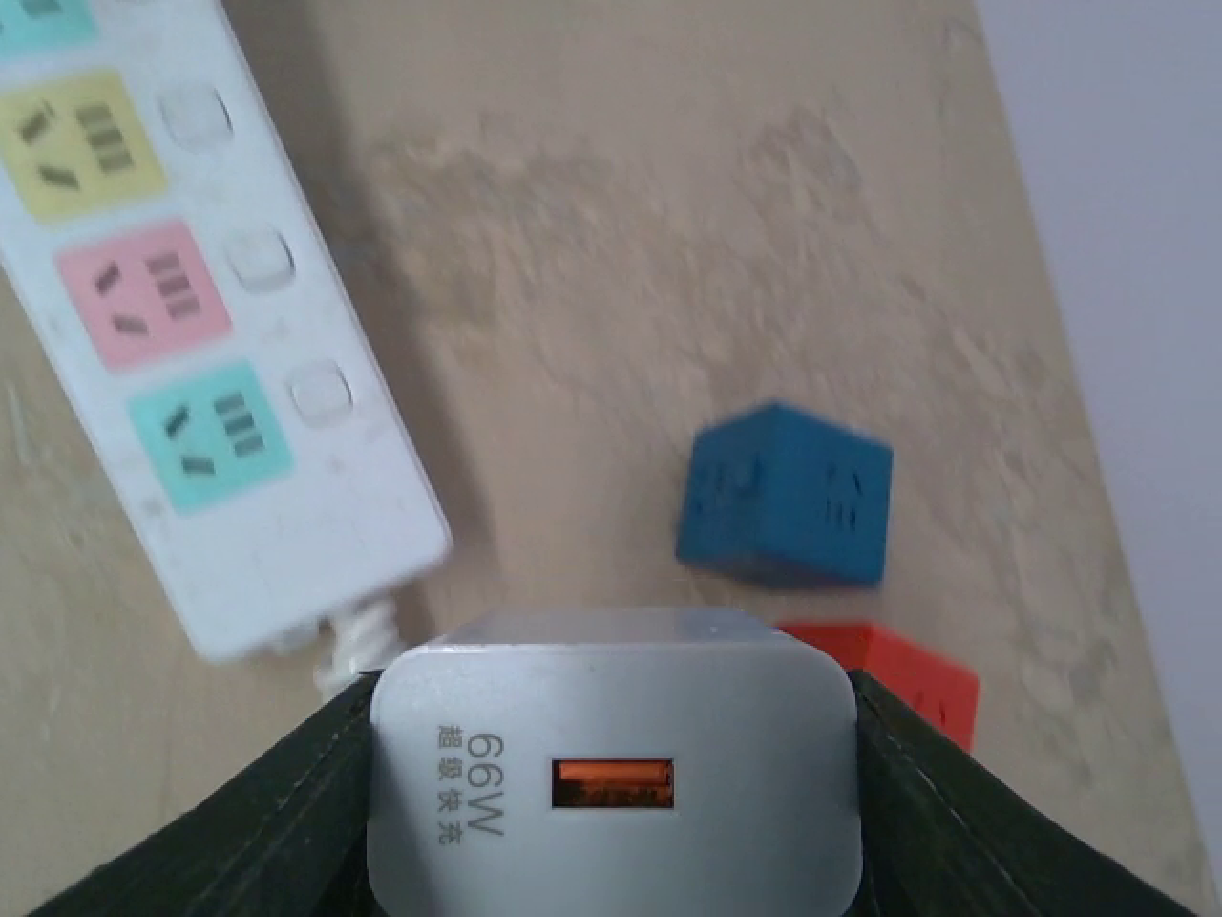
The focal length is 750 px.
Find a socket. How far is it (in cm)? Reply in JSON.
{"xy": [146, 297], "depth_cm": 20.2}
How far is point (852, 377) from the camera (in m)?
0.376
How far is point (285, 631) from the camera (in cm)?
21.4
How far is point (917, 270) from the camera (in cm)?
41.2
